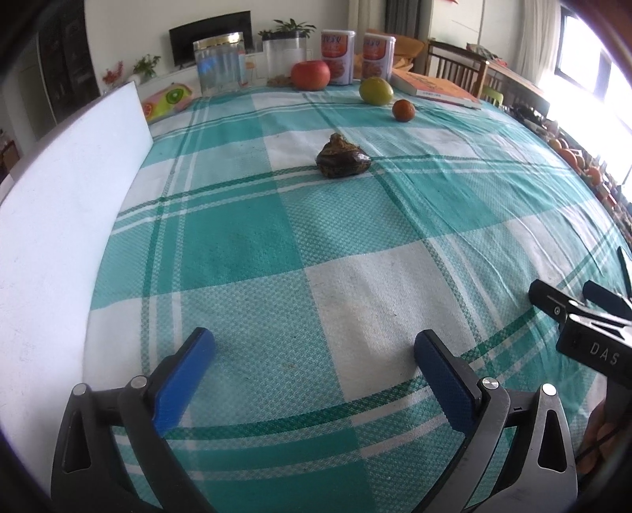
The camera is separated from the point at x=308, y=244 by 148 millimeters.
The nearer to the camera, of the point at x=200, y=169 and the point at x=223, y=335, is the point at x=223, y=335.
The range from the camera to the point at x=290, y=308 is 123 millimeters.
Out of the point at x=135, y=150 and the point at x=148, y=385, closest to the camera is the point at x=148, y=385.
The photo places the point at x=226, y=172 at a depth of 196 millimeters.
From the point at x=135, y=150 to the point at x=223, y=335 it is 249 millimeters.
